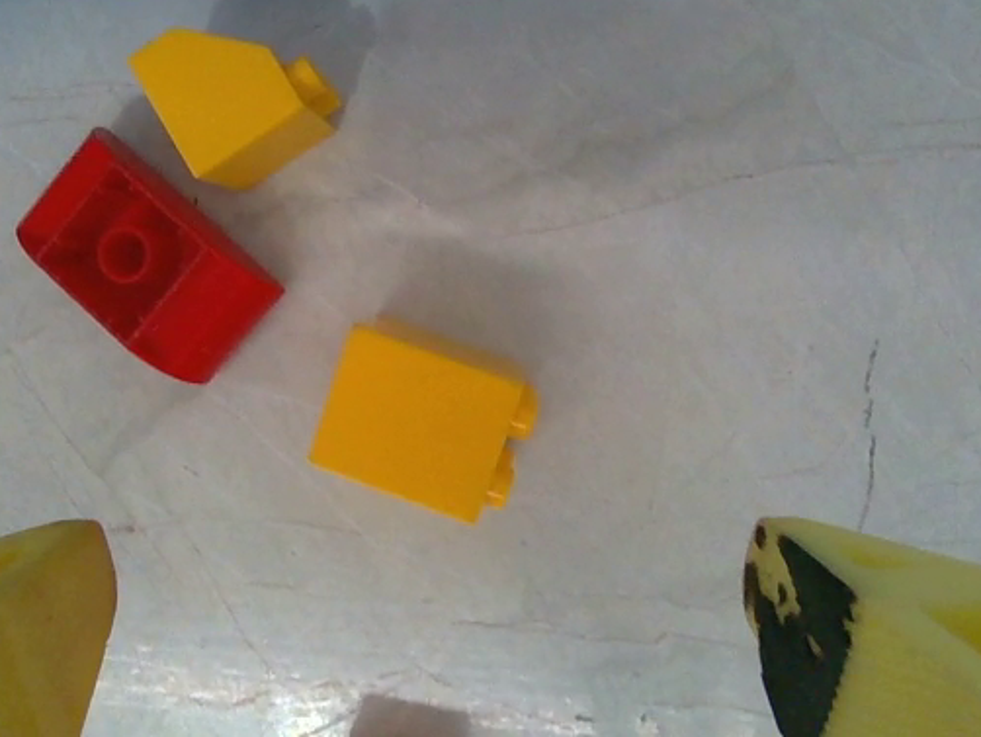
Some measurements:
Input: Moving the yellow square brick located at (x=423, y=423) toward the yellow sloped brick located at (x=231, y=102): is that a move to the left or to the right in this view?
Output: Left.
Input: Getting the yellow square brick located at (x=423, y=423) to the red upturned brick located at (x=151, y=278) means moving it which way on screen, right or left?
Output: Left.
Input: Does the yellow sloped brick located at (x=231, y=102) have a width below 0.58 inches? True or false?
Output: False.
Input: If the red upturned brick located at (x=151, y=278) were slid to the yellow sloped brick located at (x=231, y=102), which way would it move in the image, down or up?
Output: Up.
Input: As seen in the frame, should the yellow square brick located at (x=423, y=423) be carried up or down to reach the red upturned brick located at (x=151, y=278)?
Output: Up.
